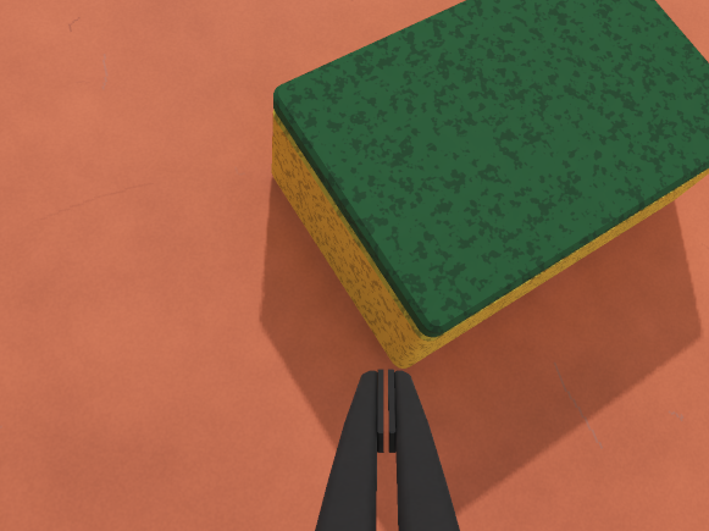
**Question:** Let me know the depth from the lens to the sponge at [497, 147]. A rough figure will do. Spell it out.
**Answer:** Fifteen centimetres

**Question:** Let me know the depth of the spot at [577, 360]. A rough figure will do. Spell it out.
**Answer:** Eighteen centimetres

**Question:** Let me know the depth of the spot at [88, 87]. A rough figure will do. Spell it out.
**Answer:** Nineteen centimetres

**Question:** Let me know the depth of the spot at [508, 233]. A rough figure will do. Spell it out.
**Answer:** Fourteen centimetres

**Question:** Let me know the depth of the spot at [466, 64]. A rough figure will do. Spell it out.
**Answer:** Sixteen centimetres

